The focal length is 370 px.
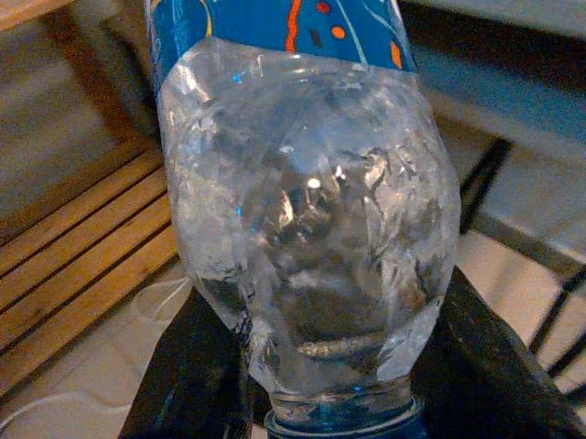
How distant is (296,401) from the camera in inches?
2.51

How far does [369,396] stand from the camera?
63 mm

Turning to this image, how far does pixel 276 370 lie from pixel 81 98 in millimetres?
997

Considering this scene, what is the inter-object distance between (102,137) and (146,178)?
205mm

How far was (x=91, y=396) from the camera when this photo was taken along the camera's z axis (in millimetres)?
735

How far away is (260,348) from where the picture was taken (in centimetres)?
6.4

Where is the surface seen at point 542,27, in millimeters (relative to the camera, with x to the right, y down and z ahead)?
(92, -69, 134)

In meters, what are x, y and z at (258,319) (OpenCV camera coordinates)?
(-0.006, 0.018, 0.063)

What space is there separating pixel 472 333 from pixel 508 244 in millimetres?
837

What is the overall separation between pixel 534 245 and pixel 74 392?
3.235 ft

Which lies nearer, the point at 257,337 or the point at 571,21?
the point at 257,337

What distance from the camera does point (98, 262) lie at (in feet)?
2.48

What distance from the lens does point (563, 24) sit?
0.13 m

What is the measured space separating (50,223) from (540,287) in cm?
104.7

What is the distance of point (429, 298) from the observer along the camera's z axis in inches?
2.52

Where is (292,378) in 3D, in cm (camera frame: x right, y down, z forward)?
(0.0, 2.8, 6.4)

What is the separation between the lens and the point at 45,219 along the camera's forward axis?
84.3 centimetres

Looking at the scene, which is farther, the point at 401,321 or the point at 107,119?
the point at 107,119

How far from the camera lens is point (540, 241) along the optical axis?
74.0 centimetres

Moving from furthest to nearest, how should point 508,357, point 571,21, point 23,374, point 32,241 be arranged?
point 32,241, point 23,374, point 571,21, point 508,357

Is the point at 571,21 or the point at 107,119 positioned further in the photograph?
the point at 107,119

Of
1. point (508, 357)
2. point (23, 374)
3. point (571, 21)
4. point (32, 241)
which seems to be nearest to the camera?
point (508, 357)

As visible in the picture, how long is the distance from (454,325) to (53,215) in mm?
975
